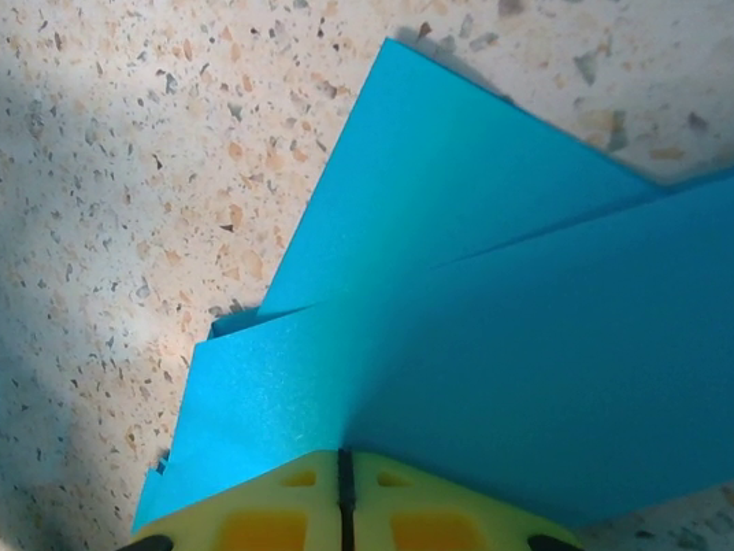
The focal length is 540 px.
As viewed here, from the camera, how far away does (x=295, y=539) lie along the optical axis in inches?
2.77

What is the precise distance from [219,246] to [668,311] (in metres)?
0.073

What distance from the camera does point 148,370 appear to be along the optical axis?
0.385 feet

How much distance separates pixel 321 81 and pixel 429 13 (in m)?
0.019

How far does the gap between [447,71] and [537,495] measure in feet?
0.195

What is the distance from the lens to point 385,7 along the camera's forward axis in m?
0.076

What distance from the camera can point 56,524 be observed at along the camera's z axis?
0.152 meters

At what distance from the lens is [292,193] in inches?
3.54

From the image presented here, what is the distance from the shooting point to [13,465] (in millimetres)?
159

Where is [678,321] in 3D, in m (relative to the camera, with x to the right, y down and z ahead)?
(0.036, 0.005, 0.063)

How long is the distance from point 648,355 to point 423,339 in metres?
0.029

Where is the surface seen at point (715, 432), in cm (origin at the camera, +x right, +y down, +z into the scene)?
(4.1, 1.8, 6.4)

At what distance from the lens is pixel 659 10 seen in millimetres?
61

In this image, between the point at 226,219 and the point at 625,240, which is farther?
the point at 226,219

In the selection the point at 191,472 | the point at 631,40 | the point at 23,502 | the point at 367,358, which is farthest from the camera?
the point at 23,502

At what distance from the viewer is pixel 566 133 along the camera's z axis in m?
0.068

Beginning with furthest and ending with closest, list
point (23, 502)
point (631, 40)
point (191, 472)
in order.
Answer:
point (23, 502), point (191, 472), point (631, 40)

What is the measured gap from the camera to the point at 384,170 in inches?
3.11

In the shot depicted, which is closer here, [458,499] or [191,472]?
[458,499]

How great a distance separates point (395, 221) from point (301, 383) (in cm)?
3.3

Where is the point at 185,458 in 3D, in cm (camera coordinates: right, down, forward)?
(-3.8, 3.8, 11.0)

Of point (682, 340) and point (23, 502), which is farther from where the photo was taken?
point (23, 502)

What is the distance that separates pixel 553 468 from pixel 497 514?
0.42 inches
